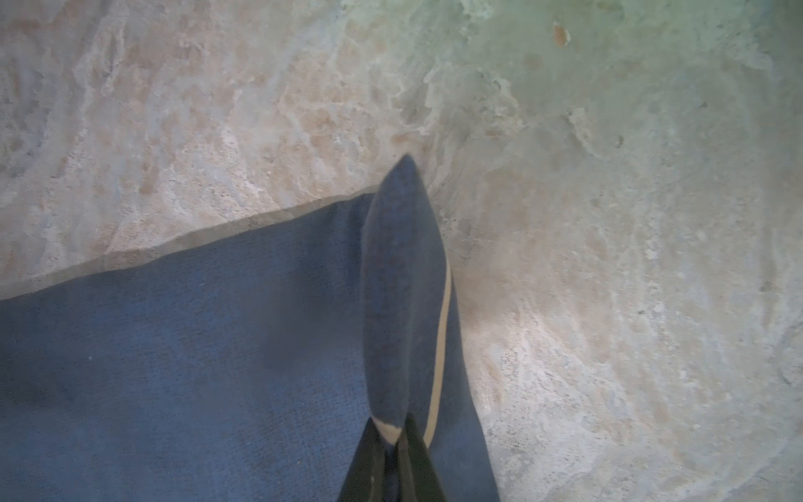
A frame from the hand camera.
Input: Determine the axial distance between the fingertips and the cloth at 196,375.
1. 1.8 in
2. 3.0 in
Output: 1. 1.8 in
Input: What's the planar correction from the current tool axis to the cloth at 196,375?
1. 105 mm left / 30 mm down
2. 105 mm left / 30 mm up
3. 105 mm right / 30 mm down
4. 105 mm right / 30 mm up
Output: 1. 105 mm left / 30 mm down
